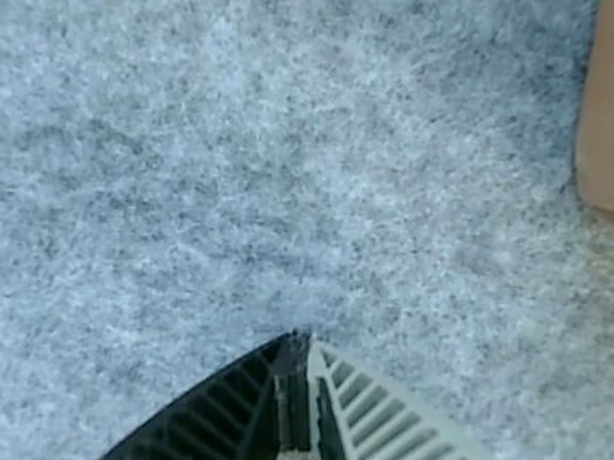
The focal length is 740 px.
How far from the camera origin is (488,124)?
0.126 meters

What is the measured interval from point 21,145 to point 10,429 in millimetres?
52

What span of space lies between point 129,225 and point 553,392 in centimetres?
8.2

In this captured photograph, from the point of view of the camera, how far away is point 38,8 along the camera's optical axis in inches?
4.92

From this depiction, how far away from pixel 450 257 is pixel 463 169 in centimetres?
1.6

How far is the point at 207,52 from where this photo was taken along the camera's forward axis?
0.412 ft

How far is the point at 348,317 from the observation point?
0.132 m

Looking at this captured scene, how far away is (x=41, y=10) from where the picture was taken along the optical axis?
0.125 meters

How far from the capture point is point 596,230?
0.128 metres

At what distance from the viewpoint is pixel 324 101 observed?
12.7 cm

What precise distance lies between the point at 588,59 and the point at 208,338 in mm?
82

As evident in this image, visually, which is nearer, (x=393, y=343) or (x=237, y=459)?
(x=237, y=459)

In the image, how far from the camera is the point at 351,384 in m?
0.121

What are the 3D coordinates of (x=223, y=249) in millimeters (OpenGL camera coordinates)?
(-15, -3, -131)

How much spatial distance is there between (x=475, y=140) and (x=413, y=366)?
0.042 metres

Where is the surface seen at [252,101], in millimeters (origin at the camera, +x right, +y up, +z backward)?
(-9, 22, -127)

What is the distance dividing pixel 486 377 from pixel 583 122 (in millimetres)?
48

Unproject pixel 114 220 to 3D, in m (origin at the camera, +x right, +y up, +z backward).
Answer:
(-0.034, 0.002, -0.131)

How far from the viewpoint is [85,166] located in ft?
0.425
